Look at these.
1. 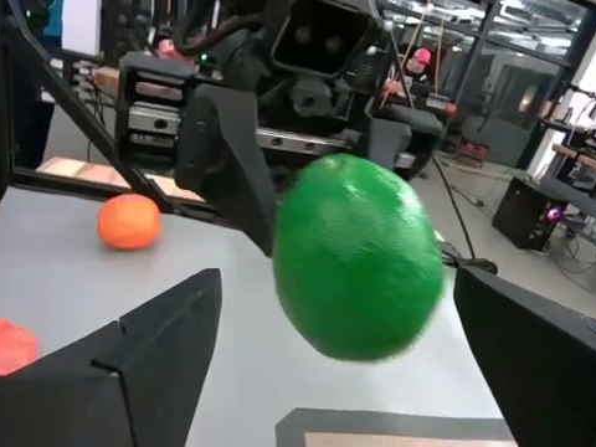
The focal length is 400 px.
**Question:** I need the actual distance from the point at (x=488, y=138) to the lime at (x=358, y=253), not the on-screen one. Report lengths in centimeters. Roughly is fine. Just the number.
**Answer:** 540

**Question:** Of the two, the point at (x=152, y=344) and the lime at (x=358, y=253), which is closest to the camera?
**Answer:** point at (x=152, y=344)

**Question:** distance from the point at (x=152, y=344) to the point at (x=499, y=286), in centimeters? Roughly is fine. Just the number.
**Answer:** 7

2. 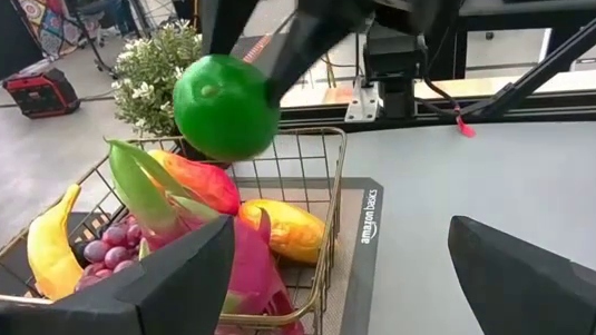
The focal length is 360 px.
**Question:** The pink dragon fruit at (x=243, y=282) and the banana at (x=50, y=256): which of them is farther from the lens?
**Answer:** banana

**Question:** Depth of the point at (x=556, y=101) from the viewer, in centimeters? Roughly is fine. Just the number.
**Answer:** 51

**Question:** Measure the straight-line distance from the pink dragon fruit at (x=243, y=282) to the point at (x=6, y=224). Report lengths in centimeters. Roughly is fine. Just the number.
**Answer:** 245

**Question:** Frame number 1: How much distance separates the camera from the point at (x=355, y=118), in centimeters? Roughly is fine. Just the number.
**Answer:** 23

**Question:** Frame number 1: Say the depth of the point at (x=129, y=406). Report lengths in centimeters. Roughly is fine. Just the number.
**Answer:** 6

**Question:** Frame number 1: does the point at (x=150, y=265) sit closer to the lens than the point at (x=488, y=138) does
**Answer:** yes

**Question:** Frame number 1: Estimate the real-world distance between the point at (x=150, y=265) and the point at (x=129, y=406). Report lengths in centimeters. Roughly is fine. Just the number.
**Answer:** 47

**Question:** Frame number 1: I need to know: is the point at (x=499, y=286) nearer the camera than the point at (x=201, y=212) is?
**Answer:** yes

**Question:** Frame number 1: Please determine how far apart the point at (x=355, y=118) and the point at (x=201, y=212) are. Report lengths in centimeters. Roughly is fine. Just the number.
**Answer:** 44

